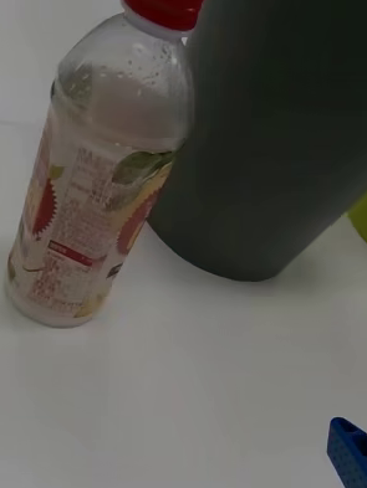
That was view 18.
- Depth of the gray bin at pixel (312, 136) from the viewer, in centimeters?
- 30.5 cm
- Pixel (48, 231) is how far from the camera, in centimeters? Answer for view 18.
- 25.8 cm
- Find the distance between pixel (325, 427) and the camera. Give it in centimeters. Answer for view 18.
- 33.8 cm
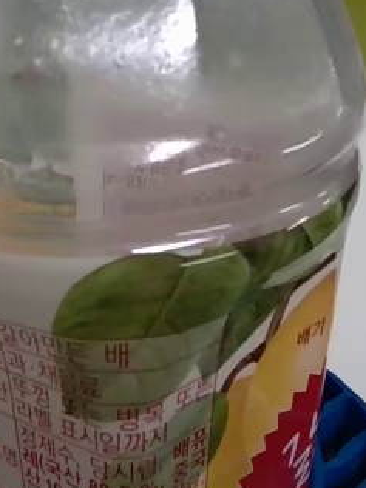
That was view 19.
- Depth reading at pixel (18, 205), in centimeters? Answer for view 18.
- 36.5 cm
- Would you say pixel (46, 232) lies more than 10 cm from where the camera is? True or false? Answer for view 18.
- true
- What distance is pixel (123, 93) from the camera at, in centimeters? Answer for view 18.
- 20.9 cm
